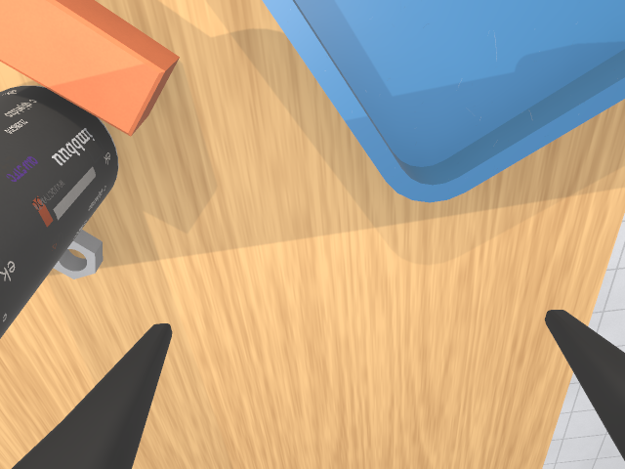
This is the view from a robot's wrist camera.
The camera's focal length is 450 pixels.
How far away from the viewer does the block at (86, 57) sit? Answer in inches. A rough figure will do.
6 inches

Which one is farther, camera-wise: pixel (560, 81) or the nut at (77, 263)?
The nut at (77, 263)

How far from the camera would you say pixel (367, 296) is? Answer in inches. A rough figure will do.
9 inches

